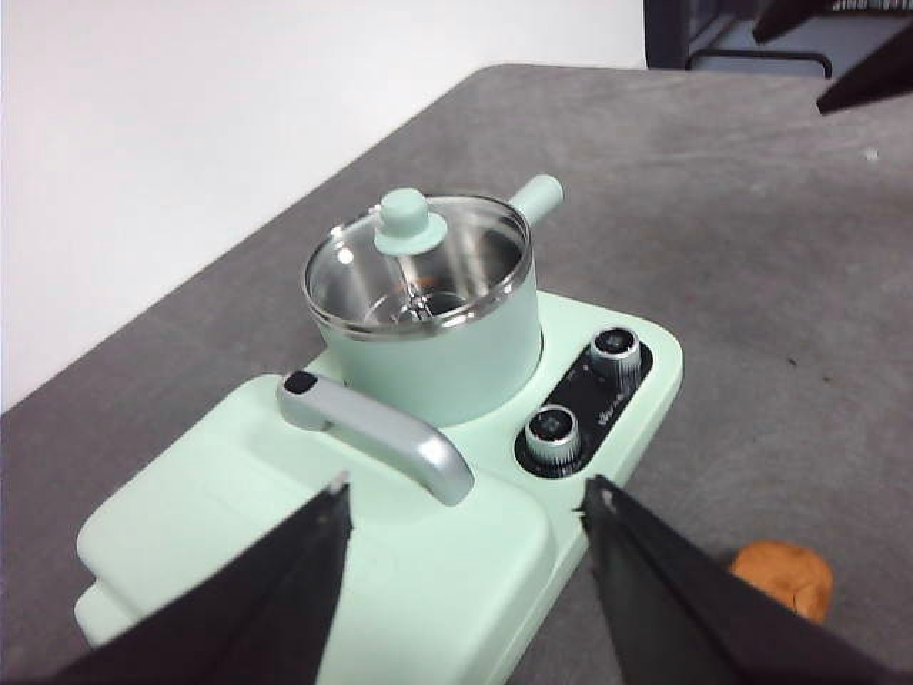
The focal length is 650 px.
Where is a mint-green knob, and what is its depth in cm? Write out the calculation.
Position in the image: (410, 229)
Endpoints: (410, 189), (410, 254)
Apparent span = 254 - 189 = 65 px
True span ≈ 4.2 cm
Distance from the camera = focal length * true span / apparent span = 650 * 4.2 / 65 = 42.0 cm
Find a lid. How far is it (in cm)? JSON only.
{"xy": [420, 267], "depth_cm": 46.1}
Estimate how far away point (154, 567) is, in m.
0.36
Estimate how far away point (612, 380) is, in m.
0.44
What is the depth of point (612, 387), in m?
0.43
